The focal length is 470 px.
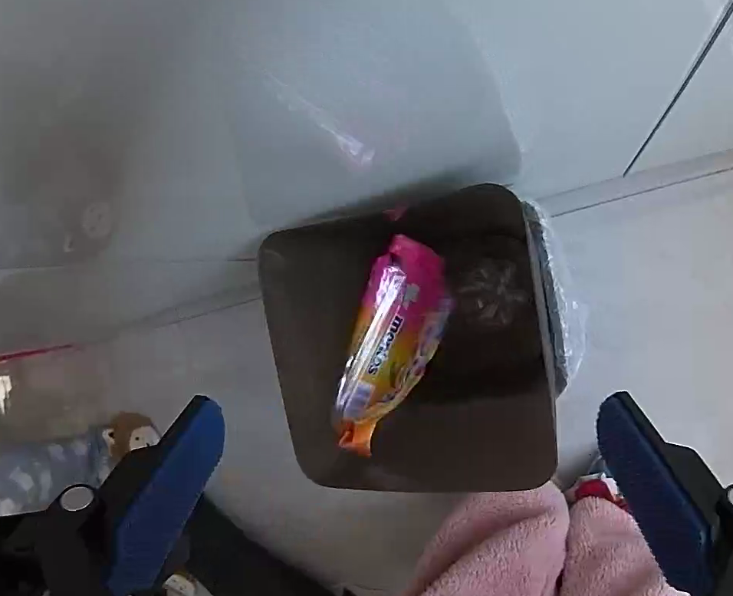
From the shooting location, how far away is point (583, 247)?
57.4cm

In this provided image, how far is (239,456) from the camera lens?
34.09 inches

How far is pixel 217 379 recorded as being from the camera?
86.3cm

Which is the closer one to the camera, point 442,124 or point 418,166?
point 442,124

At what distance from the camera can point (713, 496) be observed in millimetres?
63

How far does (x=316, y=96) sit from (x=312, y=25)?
0.141 feet

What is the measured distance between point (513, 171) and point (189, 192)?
0.809 ft

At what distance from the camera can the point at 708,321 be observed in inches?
20.14

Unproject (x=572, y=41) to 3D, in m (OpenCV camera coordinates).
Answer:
(0.070, -0.088, 0.133)

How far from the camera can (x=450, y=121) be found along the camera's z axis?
20.0cm

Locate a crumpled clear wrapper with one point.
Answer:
[488, 289]

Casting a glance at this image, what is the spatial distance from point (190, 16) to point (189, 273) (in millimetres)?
403

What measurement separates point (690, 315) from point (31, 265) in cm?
70.1

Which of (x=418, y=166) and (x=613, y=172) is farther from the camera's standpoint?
(x=613, y=172)

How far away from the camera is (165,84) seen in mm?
110

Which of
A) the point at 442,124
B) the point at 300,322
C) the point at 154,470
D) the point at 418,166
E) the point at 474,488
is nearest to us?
the point at 154,470

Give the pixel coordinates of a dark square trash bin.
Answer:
[308, 381]

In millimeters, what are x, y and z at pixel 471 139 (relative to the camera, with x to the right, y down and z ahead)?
(55, -84, 236)

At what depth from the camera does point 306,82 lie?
0.13 metres
